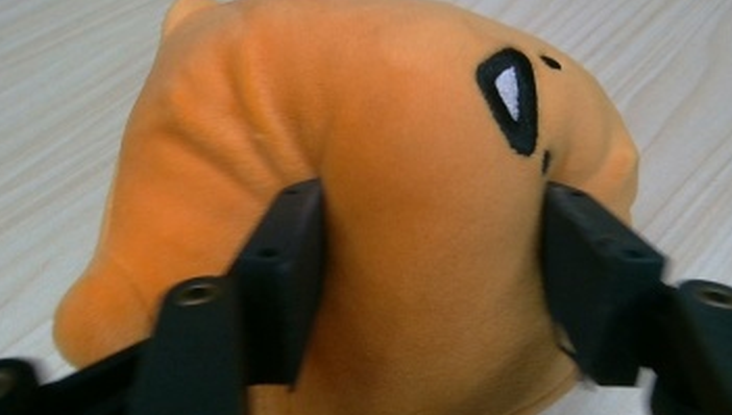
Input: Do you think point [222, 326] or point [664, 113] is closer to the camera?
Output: point [222, 326]
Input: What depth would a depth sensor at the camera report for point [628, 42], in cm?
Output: 21.1 cm
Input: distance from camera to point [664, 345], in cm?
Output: 6.7 cm
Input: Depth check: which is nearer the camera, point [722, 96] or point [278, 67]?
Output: point [278, 67]
